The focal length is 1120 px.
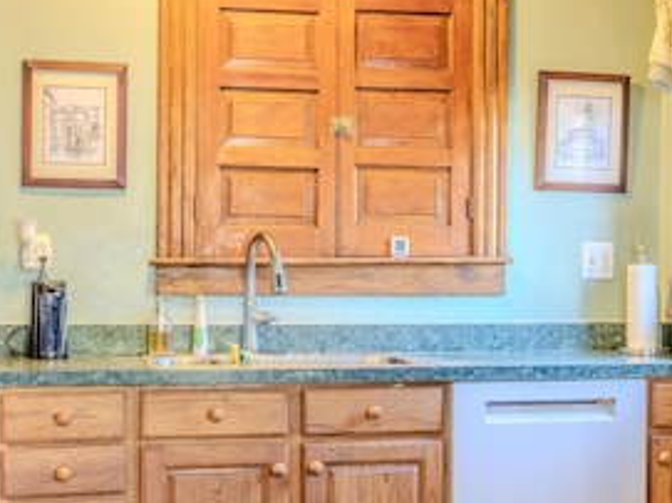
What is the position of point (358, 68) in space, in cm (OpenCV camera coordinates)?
(7, -56, 342)

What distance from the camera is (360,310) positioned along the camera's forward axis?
11.3 feet

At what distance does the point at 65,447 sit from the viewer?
285cm

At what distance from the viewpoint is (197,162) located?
334 centimetres

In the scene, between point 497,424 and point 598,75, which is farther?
point 598,75

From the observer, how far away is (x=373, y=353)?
3.43 m

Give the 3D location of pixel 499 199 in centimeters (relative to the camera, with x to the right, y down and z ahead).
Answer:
(51, -16, 350)

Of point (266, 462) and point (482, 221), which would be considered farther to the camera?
point (482, 221)

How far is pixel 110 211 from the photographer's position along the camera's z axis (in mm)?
3322

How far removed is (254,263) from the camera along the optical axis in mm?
3338

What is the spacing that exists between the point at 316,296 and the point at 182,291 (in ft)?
1.33

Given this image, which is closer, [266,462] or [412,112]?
[266,462]

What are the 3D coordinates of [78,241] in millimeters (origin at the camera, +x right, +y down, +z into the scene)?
(-761, -29, 3304)

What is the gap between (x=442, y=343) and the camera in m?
3.47

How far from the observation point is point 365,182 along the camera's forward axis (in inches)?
135

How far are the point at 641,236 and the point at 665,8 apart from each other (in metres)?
0.71

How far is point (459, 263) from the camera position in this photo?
3.46m

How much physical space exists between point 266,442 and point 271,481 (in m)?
0.10

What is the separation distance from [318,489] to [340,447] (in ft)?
0.41

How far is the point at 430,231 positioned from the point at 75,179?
1079 millimetres

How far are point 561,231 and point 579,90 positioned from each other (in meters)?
0.45
